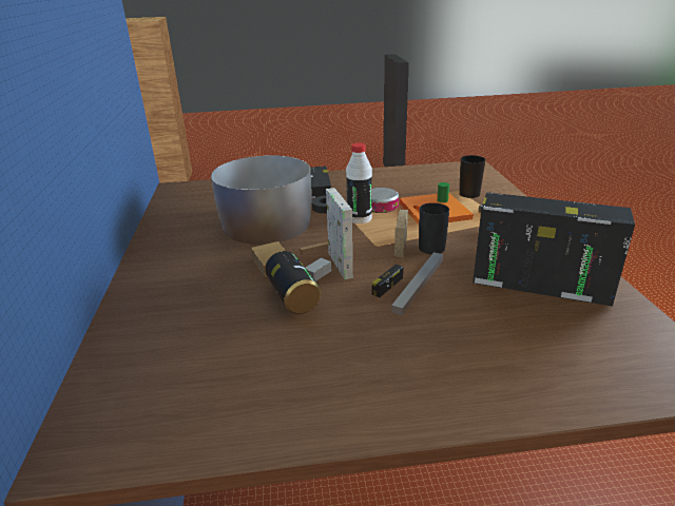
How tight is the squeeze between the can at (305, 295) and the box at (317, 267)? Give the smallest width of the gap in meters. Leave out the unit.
0.008

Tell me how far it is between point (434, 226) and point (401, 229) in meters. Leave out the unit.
0.066

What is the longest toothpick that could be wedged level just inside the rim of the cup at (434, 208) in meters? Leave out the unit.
0.057

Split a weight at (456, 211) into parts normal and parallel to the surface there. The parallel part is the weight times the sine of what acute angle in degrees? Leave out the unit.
2

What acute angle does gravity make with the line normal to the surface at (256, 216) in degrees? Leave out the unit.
87

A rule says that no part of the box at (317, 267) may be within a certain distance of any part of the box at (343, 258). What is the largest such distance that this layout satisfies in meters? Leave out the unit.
0.014

